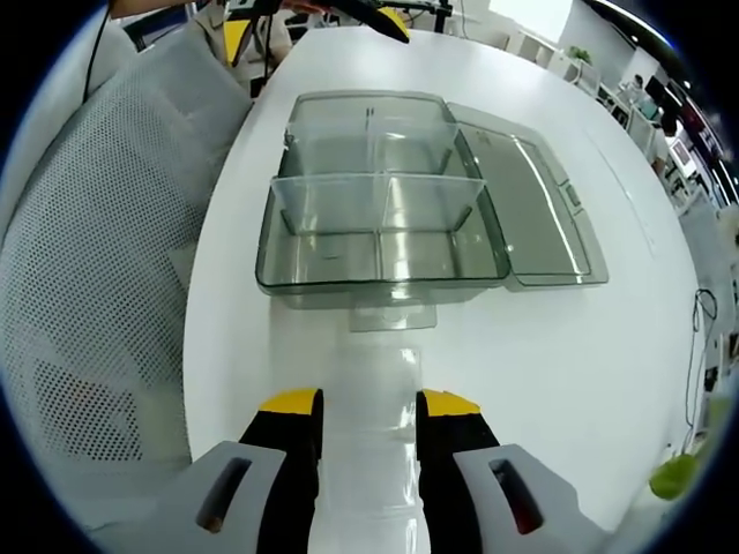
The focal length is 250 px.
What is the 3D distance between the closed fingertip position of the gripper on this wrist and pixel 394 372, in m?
0.016

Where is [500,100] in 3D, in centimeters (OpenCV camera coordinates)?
(19.1, -26.7, 24.6)

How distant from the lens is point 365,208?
5.28 inches

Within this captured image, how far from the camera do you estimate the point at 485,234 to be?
0.397 feet

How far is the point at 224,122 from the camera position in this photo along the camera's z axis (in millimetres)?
194

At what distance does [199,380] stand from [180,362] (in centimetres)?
3.1

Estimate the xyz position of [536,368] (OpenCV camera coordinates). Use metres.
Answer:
(0.112, 0.058, 0.130)

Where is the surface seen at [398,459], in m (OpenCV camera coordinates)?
(0.016, 0.101, 0.112)

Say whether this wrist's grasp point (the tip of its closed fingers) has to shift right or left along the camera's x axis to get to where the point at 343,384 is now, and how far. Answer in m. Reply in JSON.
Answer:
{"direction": "left", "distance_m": 0.019}

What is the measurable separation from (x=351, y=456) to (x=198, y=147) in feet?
0.949

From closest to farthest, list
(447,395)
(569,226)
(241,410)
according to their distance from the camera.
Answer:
1. (447,395)
2. (241,410)
3. (569,226)

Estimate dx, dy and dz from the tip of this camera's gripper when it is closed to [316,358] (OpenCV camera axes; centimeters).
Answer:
(-3.4, -1.9, 0.6)

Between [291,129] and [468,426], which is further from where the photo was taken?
[291,129]

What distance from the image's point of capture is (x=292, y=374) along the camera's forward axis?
5.03 inches

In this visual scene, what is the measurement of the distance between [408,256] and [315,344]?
7.7 centimetres

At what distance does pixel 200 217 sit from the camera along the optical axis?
175 mm

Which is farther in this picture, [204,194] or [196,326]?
[204,194]

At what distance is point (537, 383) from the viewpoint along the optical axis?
127 millimetres

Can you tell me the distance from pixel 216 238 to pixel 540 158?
0.287 m

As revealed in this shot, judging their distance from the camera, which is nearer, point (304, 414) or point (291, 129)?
point (304, 414)

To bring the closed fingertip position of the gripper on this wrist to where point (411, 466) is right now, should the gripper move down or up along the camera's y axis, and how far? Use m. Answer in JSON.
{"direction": "down", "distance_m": 0.044}

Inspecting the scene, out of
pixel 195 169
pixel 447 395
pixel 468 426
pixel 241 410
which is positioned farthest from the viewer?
pixel 195 169

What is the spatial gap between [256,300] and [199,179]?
0.148 m

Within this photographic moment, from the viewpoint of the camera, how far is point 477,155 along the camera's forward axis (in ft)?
0.500

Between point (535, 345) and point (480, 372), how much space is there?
1.87 inches

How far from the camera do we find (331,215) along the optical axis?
0.456 feet

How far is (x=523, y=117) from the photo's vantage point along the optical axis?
0.774ft
